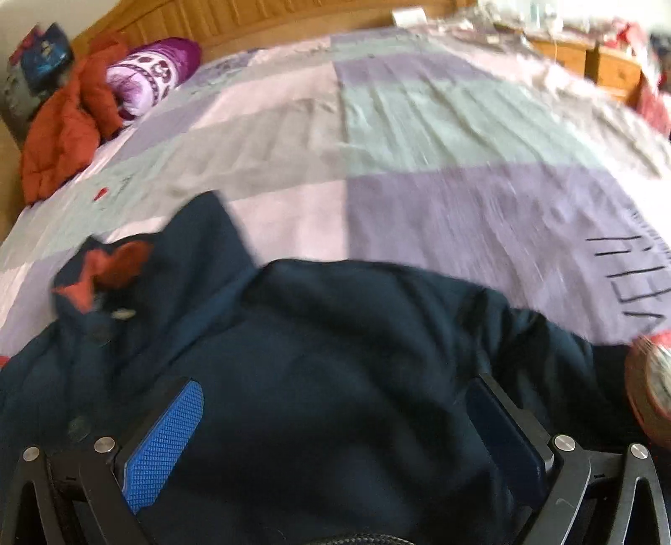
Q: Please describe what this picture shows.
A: The picture shows a dark navy garment laid on a bed with a patchwork-patterned cover, with two gripper jaws with blue pads in the foreground and an orange puffy item beside a purple-and-white patterned roll in the background.
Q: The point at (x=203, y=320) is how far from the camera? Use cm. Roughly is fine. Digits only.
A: 15
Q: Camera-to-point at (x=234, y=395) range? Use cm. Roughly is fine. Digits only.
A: 12
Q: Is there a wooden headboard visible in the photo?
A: Yes, a wooden headboard is visible at the far end of the bed.
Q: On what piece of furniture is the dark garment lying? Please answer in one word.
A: Bed
